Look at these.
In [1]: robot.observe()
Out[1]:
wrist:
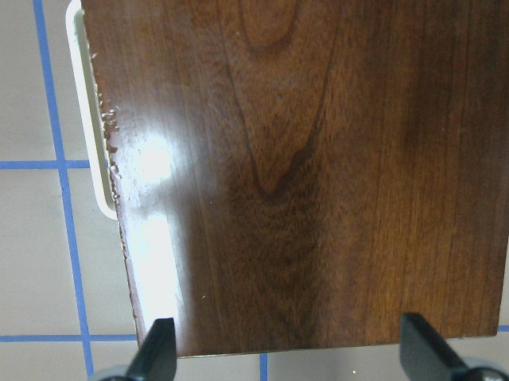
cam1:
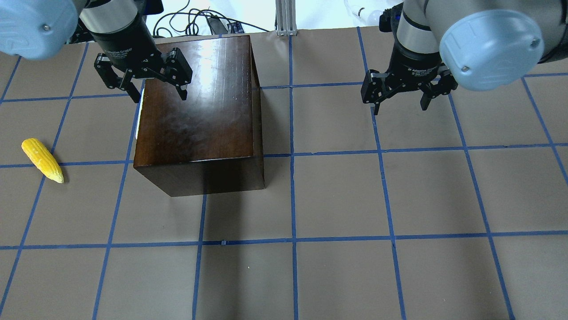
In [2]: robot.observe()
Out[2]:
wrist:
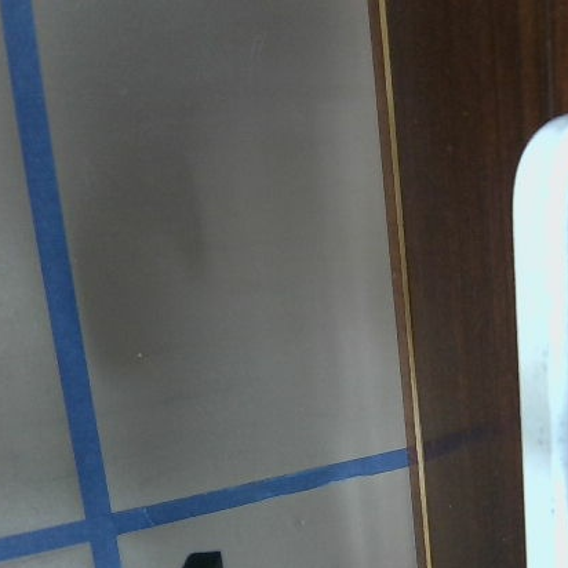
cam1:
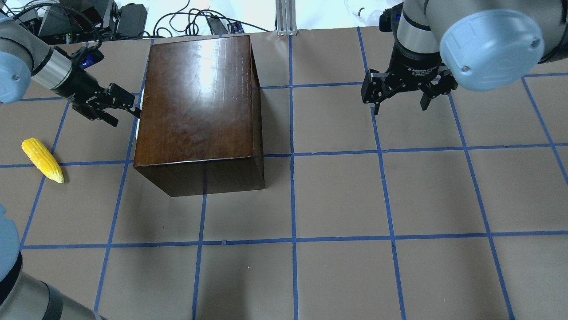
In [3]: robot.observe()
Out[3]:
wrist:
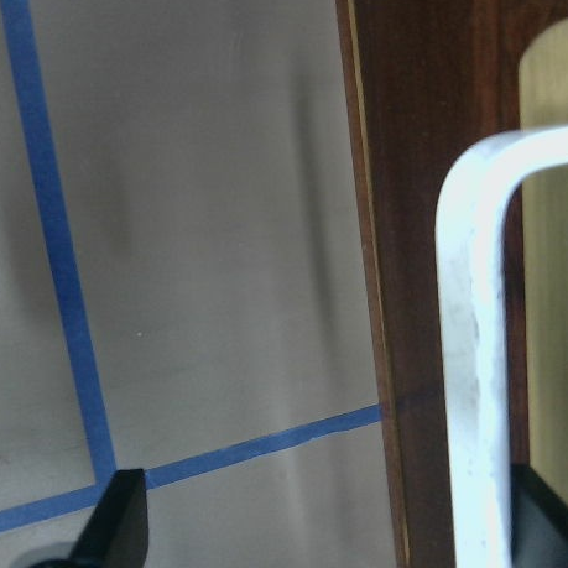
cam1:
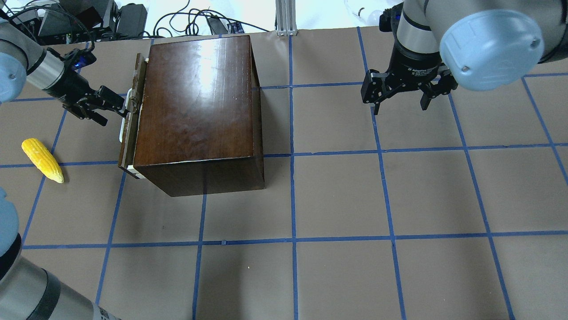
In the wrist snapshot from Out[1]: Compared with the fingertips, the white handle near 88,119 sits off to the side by 14.2 centimeters to the left.
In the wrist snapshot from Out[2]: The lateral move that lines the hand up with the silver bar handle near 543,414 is 2.8 centimeters to the right.
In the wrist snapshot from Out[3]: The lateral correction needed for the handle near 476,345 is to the right.
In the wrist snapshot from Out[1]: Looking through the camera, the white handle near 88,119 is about 28.1 centimeters away.
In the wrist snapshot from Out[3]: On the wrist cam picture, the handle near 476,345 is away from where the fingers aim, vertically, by 4.5 centimeters up.
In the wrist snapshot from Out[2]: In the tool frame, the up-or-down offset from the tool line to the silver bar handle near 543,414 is 4.0 centimeters up.
